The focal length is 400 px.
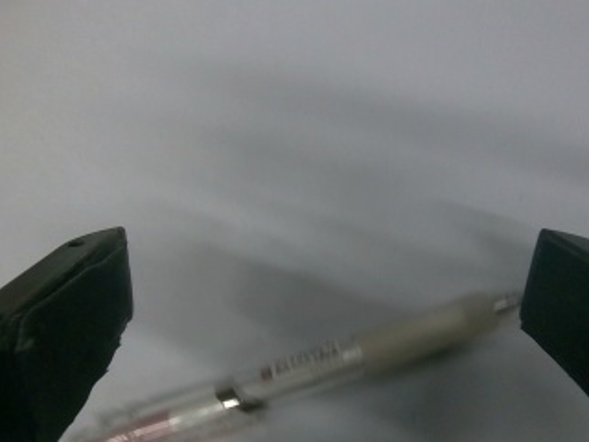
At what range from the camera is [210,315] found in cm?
13.1

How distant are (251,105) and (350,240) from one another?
6.2 centimetres

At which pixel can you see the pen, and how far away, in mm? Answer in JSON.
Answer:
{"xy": [328, 361], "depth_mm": 124}

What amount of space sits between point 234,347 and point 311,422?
0.033 metres

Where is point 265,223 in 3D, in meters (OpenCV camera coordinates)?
(-0.010, 0.001, 0.136)

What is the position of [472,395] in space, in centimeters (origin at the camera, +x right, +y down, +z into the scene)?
(5.2, 5.1, 11.8)

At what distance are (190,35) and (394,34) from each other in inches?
3.12

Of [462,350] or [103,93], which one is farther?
[103,93]

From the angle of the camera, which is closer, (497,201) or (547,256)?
(547,256)

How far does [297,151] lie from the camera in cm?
14.2

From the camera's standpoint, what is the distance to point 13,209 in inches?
5.78

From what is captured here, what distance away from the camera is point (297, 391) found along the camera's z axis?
12.3 centimetres

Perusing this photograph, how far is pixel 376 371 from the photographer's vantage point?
122 mm

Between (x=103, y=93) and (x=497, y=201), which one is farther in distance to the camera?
(x=103, y=93)

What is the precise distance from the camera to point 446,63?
0.144 m

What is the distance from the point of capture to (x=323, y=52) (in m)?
0.150

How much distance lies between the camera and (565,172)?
0.131 meters

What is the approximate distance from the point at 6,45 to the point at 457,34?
0.183 m
